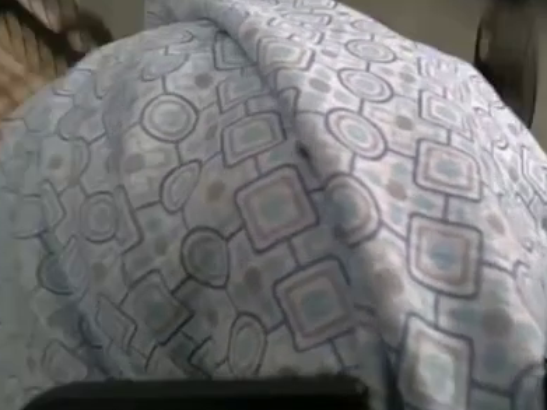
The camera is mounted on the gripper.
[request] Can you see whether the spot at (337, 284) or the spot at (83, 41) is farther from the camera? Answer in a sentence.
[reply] The spot at (83, 41) is the more distant one.
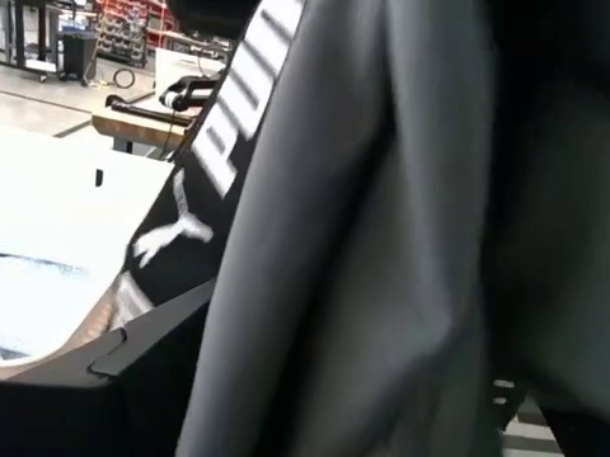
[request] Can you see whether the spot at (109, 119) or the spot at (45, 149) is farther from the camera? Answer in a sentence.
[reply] The spot at (109, 119) is the more distant one.
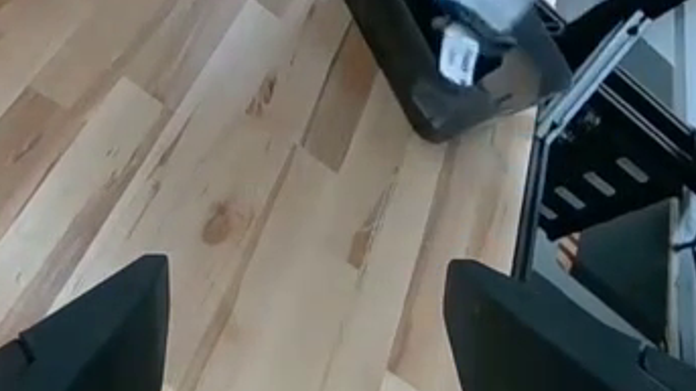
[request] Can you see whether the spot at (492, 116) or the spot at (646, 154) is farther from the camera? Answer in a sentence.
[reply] The spot at (646, 154) is the more distant one.
